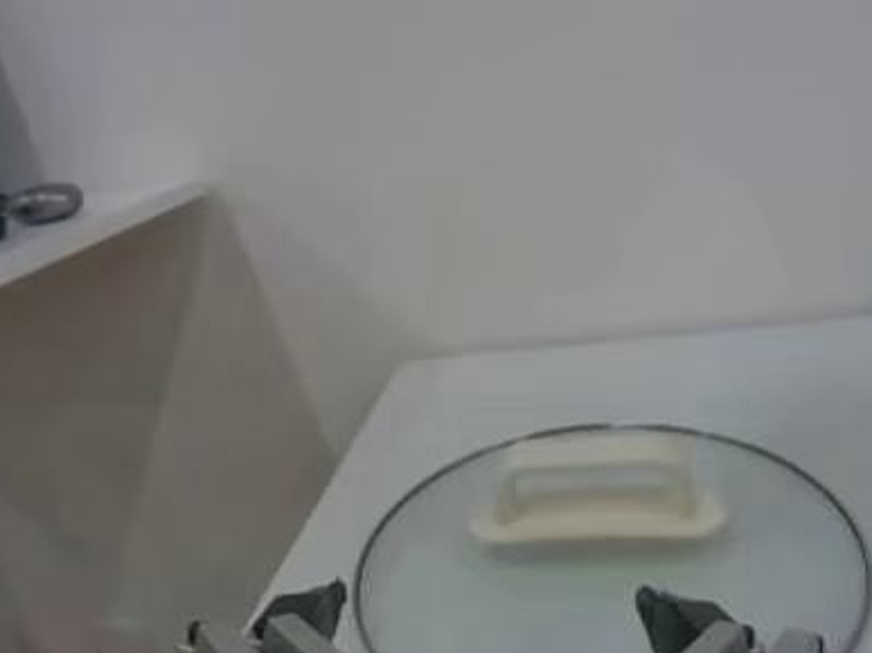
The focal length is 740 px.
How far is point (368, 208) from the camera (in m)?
0.70
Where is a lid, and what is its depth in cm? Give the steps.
Location: (465, 602)
Opposite edges: (368, 548), (864, 548)
Apparent size = 864 − 368 = 496 px
Real size ≈ 28.6 cm
Distance = focal length × real size ÷ apparent size = 740 × 28.6 ÷ 496 = 42.7 cm
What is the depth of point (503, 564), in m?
0.43
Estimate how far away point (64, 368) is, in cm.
86.3
